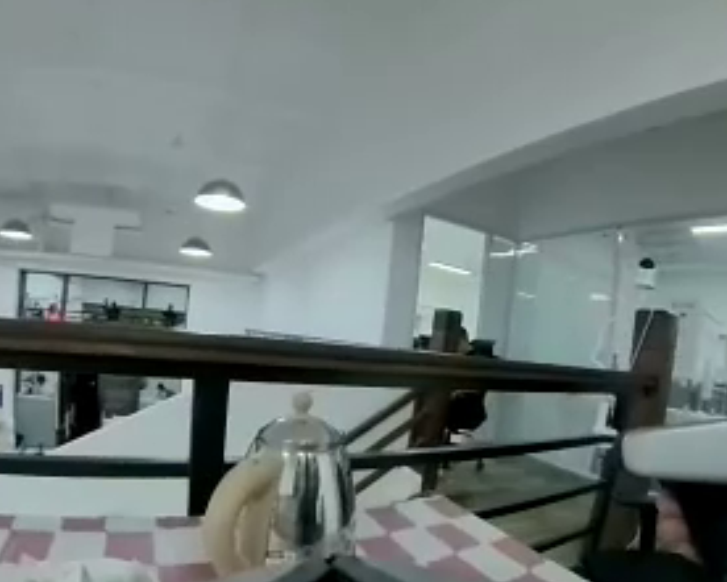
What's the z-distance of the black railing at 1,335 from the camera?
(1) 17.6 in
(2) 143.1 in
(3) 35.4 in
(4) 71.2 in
(1)
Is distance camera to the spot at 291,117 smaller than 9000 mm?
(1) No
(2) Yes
(2)
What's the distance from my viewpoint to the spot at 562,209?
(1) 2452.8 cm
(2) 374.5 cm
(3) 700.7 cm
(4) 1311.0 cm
(2)
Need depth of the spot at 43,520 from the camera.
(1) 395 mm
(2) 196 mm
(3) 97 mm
(1)
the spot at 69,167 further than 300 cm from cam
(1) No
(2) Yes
(2)
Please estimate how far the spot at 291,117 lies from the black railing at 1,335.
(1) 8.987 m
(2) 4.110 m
(2)
